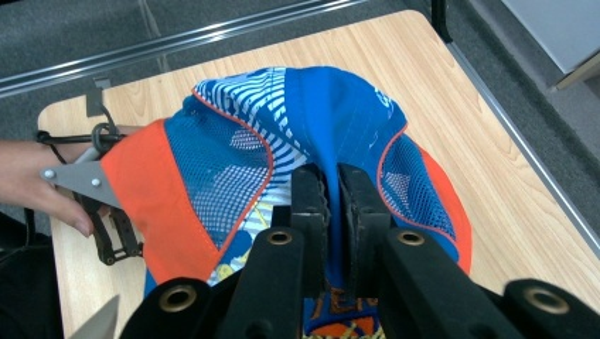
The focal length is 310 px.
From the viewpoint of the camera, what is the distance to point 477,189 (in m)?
0.401

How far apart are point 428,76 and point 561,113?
112.1 centimetres

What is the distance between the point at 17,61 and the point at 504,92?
6.314ft

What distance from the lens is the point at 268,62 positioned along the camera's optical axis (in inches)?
18.07

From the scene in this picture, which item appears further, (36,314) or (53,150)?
(36,314)

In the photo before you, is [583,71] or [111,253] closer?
[111,253]

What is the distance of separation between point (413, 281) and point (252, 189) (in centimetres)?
9.3

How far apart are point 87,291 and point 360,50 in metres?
0.479

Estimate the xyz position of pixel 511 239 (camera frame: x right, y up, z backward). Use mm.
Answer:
(265, -86, -379)

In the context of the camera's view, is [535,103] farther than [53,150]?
Yes

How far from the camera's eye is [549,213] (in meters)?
0.395

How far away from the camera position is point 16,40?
1.216 m

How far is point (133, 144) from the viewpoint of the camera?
18.8cm

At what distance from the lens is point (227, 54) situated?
1283 millimetres

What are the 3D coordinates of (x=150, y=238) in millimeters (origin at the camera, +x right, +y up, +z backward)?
(-81, -37, -168)

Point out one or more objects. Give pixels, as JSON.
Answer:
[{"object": "cap", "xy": [283, 112]}]

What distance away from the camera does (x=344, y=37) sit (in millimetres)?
486

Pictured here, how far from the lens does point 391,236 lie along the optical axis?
0.239 ft
